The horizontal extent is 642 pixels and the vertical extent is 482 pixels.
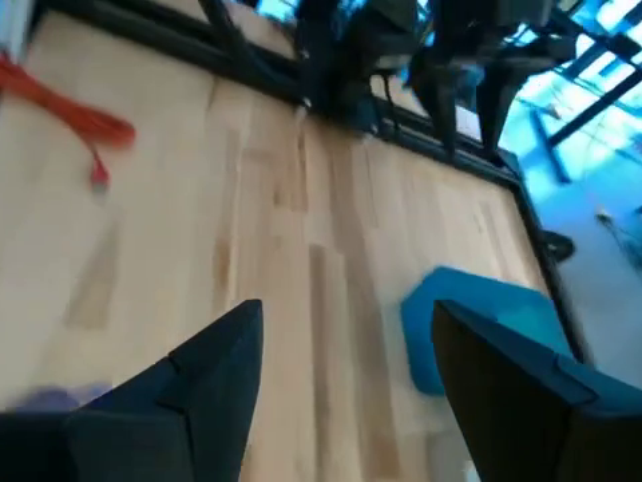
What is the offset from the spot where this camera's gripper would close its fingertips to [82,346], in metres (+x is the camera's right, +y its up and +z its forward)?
(-0.186, -0.059, 0.208)

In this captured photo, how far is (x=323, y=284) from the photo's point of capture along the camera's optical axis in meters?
0.46

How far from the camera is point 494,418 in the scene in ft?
0.26

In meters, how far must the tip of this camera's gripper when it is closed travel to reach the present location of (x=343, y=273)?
0.37

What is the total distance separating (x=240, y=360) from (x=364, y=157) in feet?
1.80

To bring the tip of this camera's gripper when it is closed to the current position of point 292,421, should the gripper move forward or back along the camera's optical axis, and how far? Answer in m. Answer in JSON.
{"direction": "forward", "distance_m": 0.257}

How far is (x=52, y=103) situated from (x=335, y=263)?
0.32 m

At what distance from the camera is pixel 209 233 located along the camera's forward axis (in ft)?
1.38

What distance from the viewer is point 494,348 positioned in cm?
7.7

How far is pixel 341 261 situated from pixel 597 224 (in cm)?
298.8

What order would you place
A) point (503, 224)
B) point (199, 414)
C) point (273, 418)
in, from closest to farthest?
point (199, 414)
point (273, 418)
point (503, 224)

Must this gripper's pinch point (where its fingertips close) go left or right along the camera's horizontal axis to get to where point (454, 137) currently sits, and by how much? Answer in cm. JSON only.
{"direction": "right", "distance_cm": 10.9}

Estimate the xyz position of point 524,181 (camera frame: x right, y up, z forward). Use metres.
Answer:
(0.360, 0.105, 0.770)

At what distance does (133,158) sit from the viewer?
42.2 centimetres

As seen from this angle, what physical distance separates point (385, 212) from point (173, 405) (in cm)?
52.5

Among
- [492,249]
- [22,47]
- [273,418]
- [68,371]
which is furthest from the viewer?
[492,249]

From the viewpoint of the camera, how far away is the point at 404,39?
1.702 ft

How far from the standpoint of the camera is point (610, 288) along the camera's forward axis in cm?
251.4

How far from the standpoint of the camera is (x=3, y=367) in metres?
0.29

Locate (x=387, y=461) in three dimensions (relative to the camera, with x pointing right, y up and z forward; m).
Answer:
(0.059, -0.198, 0.389)

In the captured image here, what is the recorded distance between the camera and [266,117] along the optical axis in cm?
55.0

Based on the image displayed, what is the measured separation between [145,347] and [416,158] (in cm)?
48.7

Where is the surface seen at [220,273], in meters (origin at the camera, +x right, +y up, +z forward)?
(-0.094, -0.031, 0.404)

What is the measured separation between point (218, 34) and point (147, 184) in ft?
0.69

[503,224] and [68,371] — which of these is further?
[503,224]

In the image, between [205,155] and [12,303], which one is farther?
[205,155]

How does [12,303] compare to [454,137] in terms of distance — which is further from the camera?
[454,137]
